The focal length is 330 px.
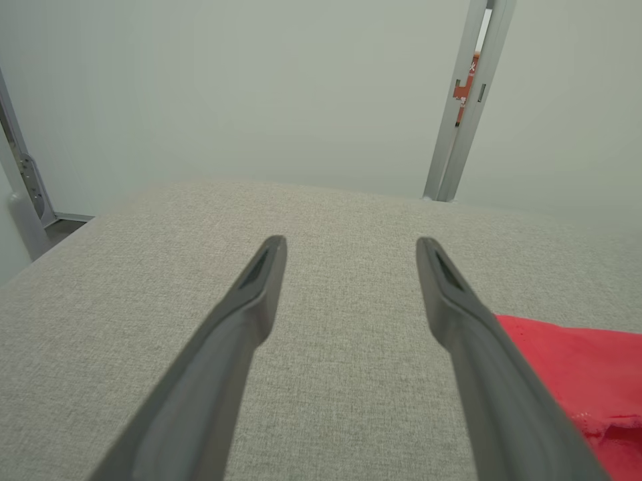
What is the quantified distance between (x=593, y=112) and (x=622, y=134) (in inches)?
3.66

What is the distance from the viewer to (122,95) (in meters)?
0.735

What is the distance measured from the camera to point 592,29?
54.5cm

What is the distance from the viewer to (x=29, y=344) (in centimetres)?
22.8

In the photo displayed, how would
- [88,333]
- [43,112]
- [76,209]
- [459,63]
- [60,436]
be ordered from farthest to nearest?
[76,209]
[43,112]
[459,63]
[88,333]
[60,436]

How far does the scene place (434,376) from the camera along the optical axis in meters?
0.216

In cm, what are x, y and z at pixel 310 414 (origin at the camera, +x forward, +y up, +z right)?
(19.6, -10.3, -0.5)

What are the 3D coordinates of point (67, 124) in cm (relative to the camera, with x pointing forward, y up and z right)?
(78.9, 27.9, -60.6)

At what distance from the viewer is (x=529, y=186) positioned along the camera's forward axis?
731 millimetres

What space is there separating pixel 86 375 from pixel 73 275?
11.9 cm

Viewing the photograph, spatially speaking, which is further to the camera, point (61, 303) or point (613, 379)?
point (61, 303)

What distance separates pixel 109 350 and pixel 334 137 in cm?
61.4

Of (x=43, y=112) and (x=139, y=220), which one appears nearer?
(x=139, y=220)

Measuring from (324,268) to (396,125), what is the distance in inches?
20.09

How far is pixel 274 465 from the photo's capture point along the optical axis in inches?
6.88

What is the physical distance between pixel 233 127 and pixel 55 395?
2.137 ft

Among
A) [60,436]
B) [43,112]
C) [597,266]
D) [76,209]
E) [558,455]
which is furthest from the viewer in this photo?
[76,209]

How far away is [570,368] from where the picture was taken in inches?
8.38

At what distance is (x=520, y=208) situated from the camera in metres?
0.761

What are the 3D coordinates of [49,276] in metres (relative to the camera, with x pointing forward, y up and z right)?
(0.294, -0.031, -0.237)

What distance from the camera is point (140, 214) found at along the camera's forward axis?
386mm

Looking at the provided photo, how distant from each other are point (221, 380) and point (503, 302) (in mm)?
275

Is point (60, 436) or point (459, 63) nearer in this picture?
point (60, 436)
